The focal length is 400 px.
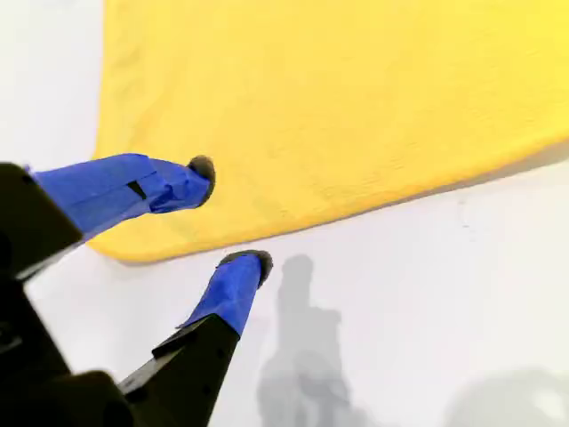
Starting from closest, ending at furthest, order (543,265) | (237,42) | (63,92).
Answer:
(543,265), (237,42), (63,92)

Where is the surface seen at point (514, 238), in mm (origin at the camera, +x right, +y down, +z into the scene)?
(86, 10, 154)

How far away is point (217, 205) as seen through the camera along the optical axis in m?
0.231

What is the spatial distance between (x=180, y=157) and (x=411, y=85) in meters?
0.144

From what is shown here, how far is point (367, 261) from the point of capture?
0.598 ft

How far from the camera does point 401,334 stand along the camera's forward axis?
17.1 cm

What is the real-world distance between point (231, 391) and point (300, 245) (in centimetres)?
8.7

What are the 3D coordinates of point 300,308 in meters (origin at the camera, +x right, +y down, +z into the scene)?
(0.006, 0.047, 0.196)

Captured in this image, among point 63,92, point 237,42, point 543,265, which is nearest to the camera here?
point 543,265

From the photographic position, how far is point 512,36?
0.538 feet

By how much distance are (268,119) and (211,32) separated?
0.074 m

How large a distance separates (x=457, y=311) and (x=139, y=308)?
0.607 ft

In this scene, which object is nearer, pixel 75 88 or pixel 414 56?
pixel 414 56

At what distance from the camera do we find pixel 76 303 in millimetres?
283

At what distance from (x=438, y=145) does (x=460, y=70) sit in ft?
0.110

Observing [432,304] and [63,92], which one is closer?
[432,304]

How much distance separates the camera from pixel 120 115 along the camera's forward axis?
11.48 inches

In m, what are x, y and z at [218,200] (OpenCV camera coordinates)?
(-0.040, -0.007, 0.232)

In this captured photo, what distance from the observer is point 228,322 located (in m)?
0.102

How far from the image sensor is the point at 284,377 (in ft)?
0.648

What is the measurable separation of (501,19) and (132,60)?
9.22 inches

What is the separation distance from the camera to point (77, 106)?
31.9 centimetres
